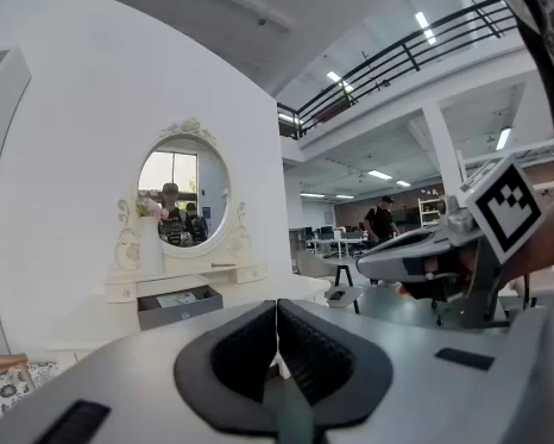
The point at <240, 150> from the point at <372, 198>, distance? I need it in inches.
208.0in
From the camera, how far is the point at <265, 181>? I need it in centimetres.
111.3cm
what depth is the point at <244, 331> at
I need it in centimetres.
7.8cm
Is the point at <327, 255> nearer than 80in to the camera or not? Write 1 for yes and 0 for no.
0
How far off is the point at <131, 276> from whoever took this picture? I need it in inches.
22.9in
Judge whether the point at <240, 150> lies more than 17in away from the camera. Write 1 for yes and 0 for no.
1
